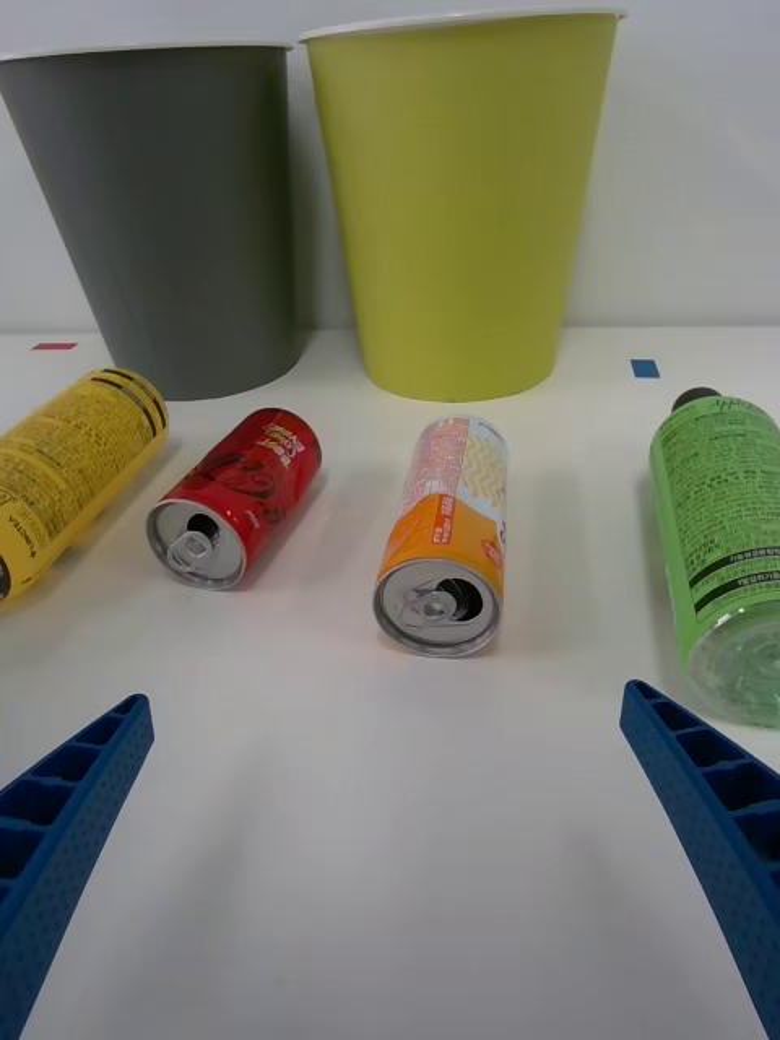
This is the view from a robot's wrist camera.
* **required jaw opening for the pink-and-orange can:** 48 millimetres
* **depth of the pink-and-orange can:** 254 millimetres
